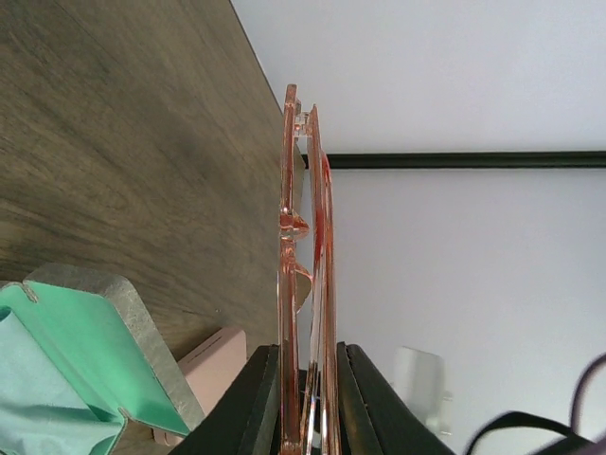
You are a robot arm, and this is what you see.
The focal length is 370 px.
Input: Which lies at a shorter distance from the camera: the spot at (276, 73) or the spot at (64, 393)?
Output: spot at (64, 393)
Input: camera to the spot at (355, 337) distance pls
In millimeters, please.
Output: 811
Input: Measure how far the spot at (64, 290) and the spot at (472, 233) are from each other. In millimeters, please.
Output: 805
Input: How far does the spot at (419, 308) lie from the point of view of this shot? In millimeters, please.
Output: 801
